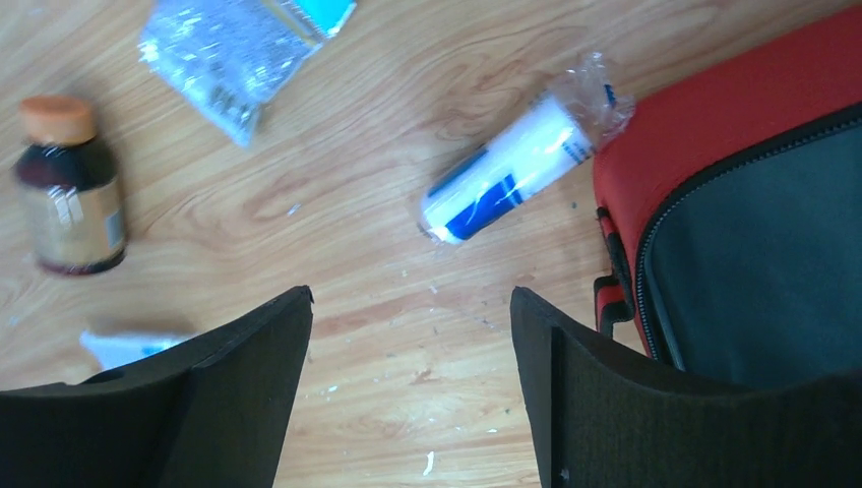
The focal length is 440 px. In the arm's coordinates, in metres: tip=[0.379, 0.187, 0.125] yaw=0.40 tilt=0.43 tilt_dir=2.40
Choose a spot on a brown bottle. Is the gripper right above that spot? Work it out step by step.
Brown bottle: pixel (64, 167)
Where the gripper would land: (443, 215)
Gap right in the image ≈ -0.200 m
Gap up in the image ≈ 0.016 m
Image right, in the arm's axes = (cos(yaw), sin(yaw)) = (cos(0.40), sin(0.40)) = (0.921, 0.389)
Image up, in the arm's axes = (-sin(yaw), cos(yaw)) = (-0.389, 0.921)
Move = gap right × image right + gap up × image up = -0.200 × (0.921, 0.389) + 0.016 × (-0.389, 0.921) = (-0.190, -0.063) m
Goal = tip + move = (0.379, 0.187) + (-0.190, -0.063) = (0.189, 0.124) m
Distance to move = √((-0.190)² + (-0.063)²) = 0.200 m
Lined up (within 0.02 m)? 0.200 ≥ 0.02, so no
